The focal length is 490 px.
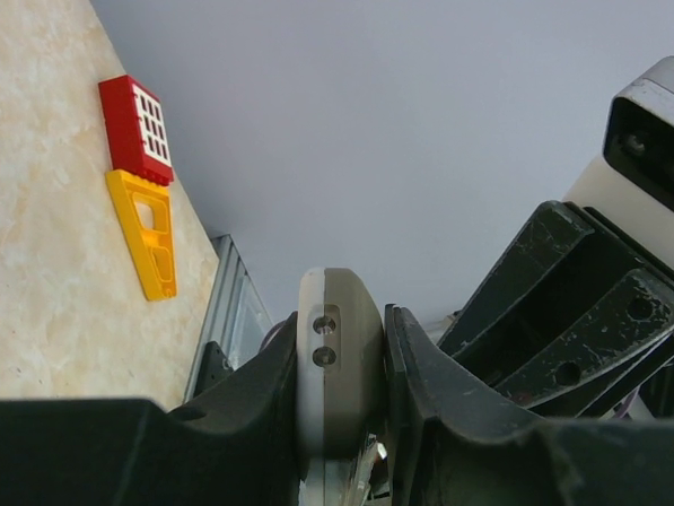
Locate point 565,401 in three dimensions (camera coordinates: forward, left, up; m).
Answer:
(0.180, -0.086, -0.056)

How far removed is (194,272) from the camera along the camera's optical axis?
0.614 metres

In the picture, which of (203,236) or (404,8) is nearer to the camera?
(404,8)

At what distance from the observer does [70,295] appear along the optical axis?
37.5cm

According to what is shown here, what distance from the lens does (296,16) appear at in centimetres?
58.3

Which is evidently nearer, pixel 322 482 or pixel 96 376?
pixel 322 482

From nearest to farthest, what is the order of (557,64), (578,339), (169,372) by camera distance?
(578,339) → (169,372) → (557,64)

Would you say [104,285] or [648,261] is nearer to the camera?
[648,261]

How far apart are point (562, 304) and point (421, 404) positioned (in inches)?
4.97

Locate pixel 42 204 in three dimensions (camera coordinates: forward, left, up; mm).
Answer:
(367, 219, 36)

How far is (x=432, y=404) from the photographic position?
0.269 feet

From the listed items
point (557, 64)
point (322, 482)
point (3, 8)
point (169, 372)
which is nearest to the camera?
point (322, 482)

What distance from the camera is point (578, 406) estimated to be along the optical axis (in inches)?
7.15

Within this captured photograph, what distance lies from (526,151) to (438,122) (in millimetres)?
142

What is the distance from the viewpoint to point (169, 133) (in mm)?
659

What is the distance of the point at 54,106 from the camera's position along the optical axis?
0.411 meters

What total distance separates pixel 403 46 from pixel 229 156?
0.274 metres

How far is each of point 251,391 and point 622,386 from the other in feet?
0.540

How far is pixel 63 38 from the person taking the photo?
1.472 ft

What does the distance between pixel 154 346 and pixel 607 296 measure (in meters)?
0.417

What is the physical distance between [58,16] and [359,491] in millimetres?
503

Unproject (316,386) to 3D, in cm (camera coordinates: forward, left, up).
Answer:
(10.5, 0.4, -2.9)

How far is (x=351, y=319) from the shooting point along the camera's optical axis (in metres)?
0.115
